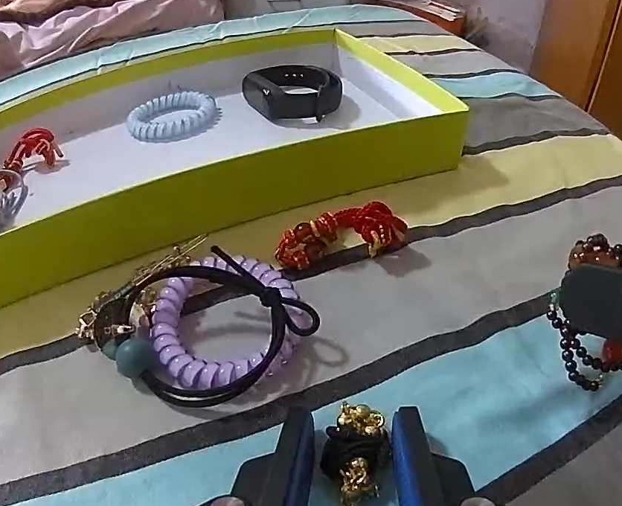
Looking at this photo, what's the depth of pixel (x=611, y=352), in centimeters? 10.8 cm
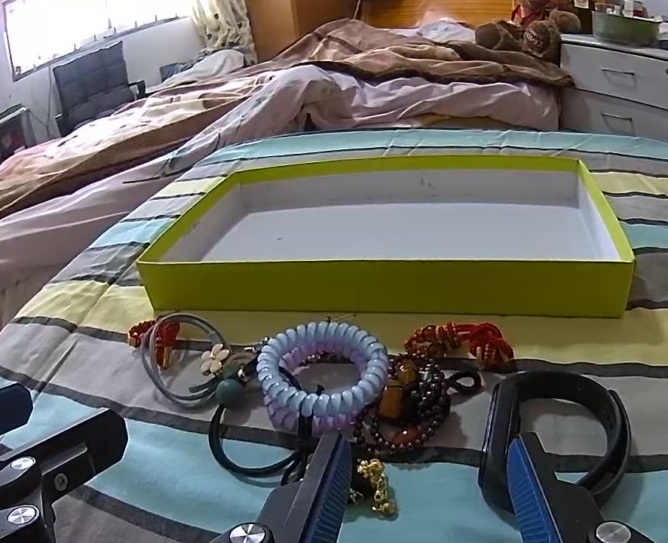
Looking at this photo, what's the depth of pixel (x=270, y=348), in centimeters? 19.4 cm
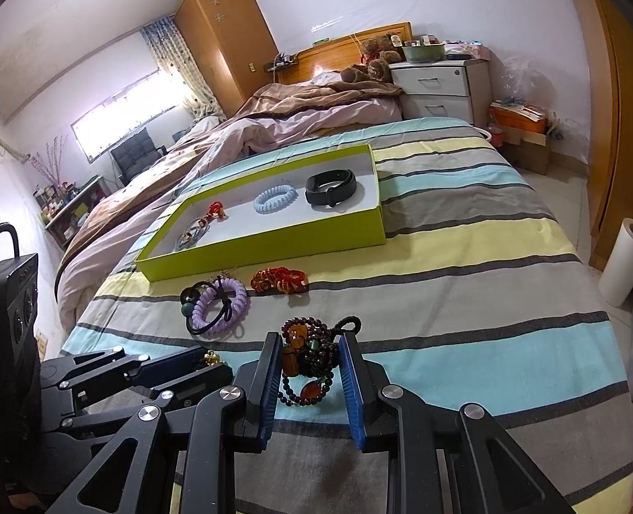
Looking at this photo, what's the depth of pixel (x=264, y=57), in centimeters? 204.0 cm
